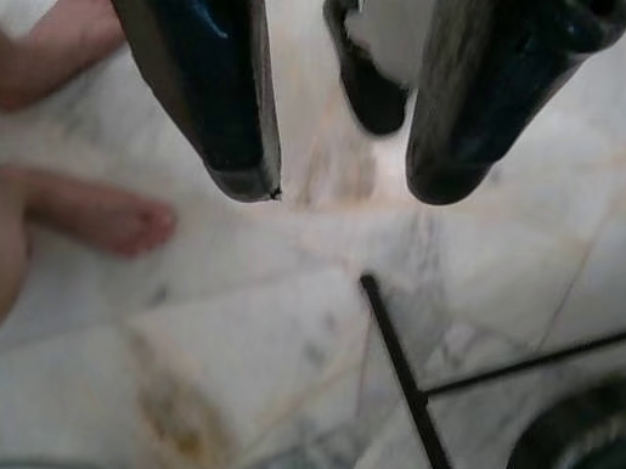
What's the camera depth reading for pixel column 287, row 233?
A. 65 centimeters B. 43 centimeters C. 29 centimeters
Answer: A
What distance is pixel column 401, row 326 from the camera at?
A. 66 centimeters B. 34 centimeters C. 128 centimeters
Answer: A
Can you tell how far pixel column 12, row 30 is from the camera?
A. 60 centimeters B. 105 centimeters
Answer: A
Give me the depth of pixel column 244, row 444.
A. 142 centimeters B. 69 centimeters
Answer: B
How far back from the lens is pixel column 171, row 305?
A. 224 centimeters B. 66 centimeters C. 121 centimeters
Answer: B
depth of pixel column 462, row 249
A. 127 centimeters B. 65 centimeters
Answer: B
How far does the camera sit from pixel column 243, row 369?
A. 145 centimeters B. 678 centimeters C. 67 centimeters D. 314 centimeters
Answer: C
